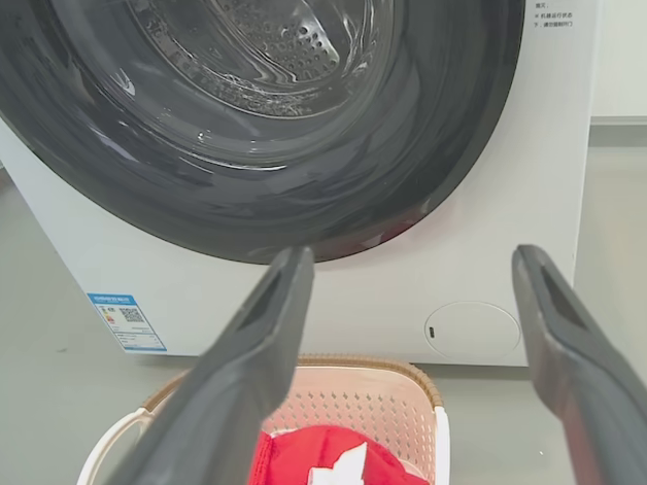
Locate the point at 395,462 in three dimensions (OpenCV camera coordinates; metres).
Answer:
(0.068, 0.213, 0.484)

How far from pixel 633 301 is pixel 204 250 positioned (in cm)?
56.3

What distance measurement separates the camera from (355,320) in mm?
613

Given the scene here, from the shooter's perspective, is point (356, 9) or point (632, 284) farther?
point (632, 284)

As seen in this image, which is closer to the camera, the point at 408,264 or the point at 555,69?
the point at 555,69

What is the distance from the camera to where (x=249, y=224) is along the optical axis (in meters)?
0.527

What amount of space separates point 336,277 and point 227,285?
0.133 meters

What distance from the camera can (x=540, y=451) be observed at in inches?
20.43

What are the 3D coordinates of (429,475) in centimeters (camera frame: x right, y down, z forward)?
(9.4, 21.2, 45.0)

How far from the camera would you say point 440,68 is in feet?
1.316

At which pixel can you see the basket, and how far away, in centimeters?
(360, 393), 53.2 centimeters

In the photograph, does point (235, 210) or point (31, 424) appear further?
point (31, 424)

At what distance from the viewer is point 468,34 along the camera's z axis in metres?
0.377

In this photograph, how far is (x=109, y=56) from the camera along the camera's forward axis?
20.36 inches

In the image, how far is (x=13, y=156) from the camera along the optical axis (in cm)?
59.7

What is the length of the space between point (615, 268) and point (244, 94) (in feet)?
1.894

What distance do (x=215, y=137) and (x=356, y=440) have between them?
0.332m

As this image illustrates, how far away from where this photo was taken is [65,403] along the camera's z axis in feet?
2.495
